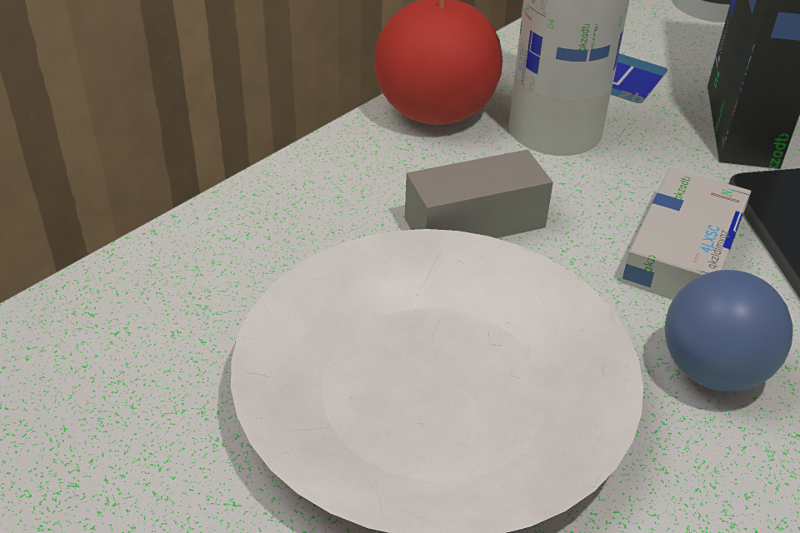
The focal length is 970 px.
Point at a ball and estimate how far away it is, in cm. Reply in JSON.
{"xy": [728, 331], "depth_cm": 42.8}
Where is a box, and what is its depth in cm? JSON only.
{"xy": [684, 232], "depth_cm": 51.5}
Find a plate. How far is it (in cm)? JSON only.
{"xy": [437, 383], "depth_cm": 45.8}
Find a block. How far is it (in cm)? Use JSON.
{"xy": [480, 196], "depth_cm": 51.9}
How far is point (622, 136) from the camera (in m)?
0.621
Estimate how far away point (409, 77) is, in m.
0.581
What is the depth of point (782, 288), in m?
0.519
